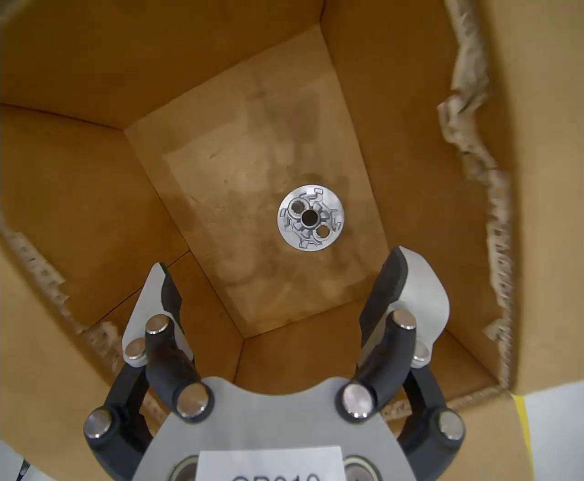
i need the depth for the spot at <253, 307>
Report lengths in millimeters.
290 millimetres

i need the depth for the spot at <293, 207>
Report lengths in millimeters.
197 millimetres

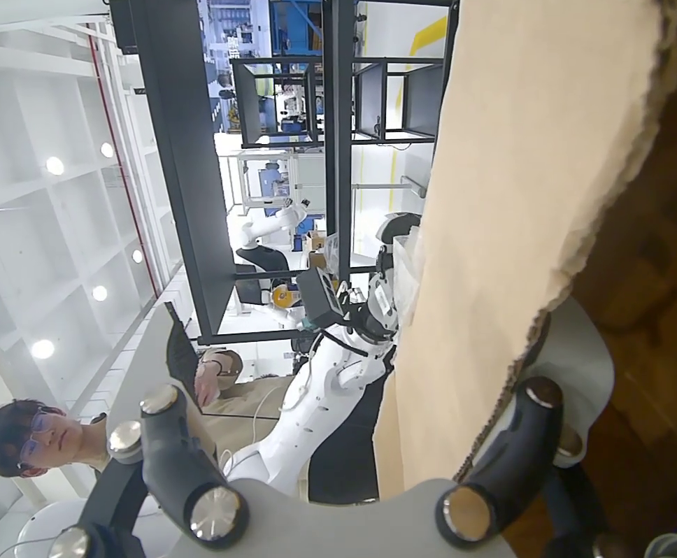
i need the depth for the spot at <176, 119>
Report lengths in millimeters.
655 millimetres

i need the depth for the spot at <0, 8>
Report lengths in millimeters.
2809 millimetres

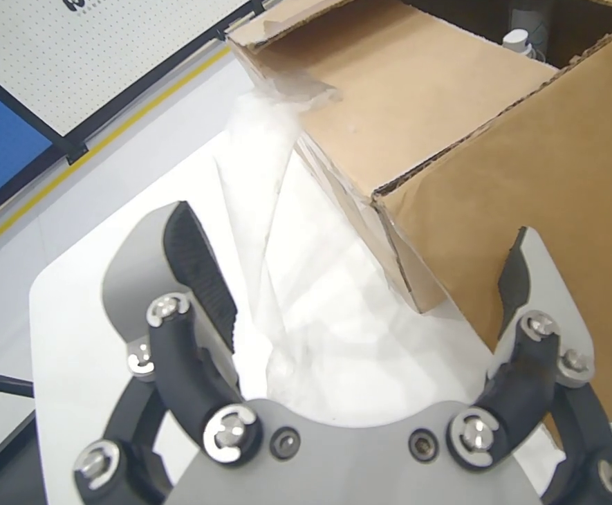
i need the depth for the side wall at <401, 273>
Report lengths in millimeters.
197 millimetres

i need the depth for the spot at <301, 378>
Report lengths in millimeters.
282 millimetres

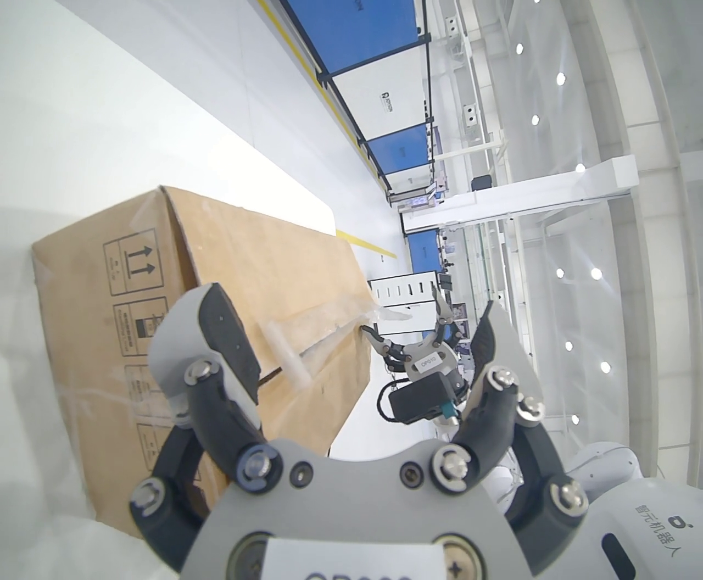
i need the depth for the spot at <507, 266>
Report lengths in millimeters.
6667 millimetres

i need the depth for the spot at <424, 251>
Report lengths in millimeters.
6755 millimetres

